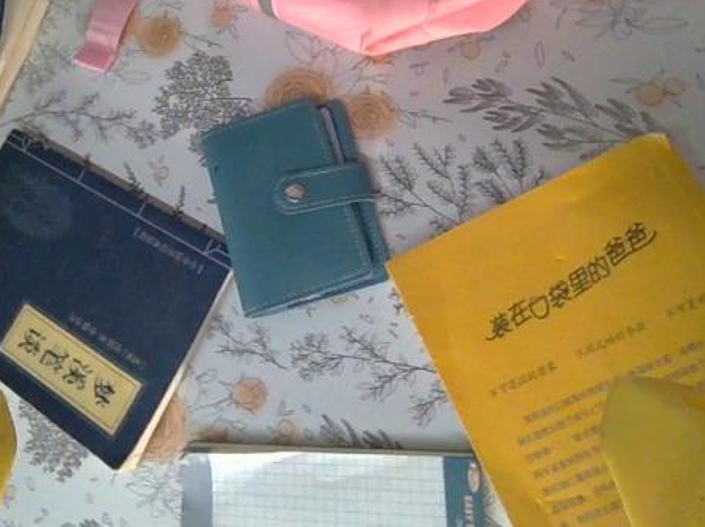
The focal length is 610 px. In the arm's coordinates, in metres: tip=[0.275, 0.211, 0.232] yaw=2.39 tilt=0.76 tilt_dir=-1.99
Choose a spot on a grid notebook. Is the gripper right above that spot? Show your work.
Grid notebook: pixel (327, 507)
Going straight down, the gripper lands at: (431, 367)
Gap right in the image ≈ -0.055 m
Gap up in the image ≈ -0.064 m
Image right, in the arm's axes = (cos(yaw), sin(yaw)) = (cos(2.39), sin(2.39)) = (-0.731, 0.683)
Image up, in the arm's axes = (-sin(yaw), cos(yaw)) = (-0.683, -0.731)
Move = gap right * image right + gap up * image up = -0.055 * (-0.731, 0.683) + (-0.064) * (-0.683, -0.731) = (0.084, 0.009) m
New position = tip + move = (0.275, 0.211) + (0.084, 0.009) = (0.359, 0.220) m
Distance to move = sqrt(0.084^2 + 0.009^2) = 0.084 m
Lined up (within 0.02 m)? 0.084 >= 0.02, so no
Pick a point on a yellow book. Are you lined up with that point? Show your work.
Yellow book: pixel (609, 303)
Going straight down, the gripper lands at: (431, 367)
Gap right in the image ≈ 0.078 m
Gap up in the image ≈ 0.026 m
Image right, in the arm's axes = (cos(yaw), sin(yaw)) = (cos(2.39), sin(2.39)) = (-0.731, 0.683)
Image up, in the arm's axes = (-sin(yaw), cos(yaw)) = (-0.683, -0.731)
Move = gap right * image right + gap up * image up = 0.078 * (-0.731, 0.683) + 0.026 * (-0.683, -0.731) = (-0.075, 0.034) m
New position = tip + move = (0.275, 0.211) + (-0.075, 0.034) = (0.200, 0.245) m
Distance to move = sqrt((-0.075)^2 + 0.034^2) = 0.082 m
Lined up (within 0.02 m)? 0.082 >= 0.02, so no
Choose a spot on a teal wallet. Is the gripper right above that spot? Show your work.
Teal wallet: pixel (296, 204)
Going straight down, the gripper lands at: (431, 367)
Gap right in the image ≈ -0.064 m
Gap up in the image ≈ 0.082 m
Image right, in the arm's axes = (cos(yaw), sin(yaw)) = (cos(2.39), sin(2.39)) = (-0.731, 0.683)
Image up, in the arm's axes = (-sin(yaw), cos(yaw)) = (-0.683, -0.731)
Move = gap right * image right + gap up * image up = -0.064 * (-0.731, 0.683) + 0.082 * (-0.683, -0.731) = (-0.009, -0.104) m
New position = tip + move = (0.275, 0.211) + (-0.009, -0.104) = (0.266, 0.107) m
Distance to move = sqrt((-0.009)^2 + (-0.104)^2) = 0.104 m
Lined up (within 0.02 m)? 0.104 >= 0.02, so no
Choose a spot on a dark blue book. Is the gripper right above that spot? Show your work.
Dark blue book: pixel (61, 303)
Going straight down, the gripper lands at: (431, 367)
Gap right in the image ≈ -0.210 m
Gap up in the image ≈ 0.036 m
Image right, in the arm's axes = (cos(yaw), sin(yaw)) = (cos(2.39), sin(2.39)) = (-0.731, 0.683)
Image up, in the arm's axes = (-sin(yaw), cos(yaw)) = (-0.683, -0.731)
Move = gap right * image right + gap up * image up = -0.210 * (-0.731, 0.683) + 0.036 * (-0.683, -0.731) = (0.129, -0.170) m
New position = tip + move = (0.275, 0.211) + (0.129, -0.170) = (0.404, 0.041) m
Distance to move = sqrt(0.129^2 + (-0.170)^2) = 0.213 m
Lined up (within 0.02 m)? 0.213 >= 0.02, so no
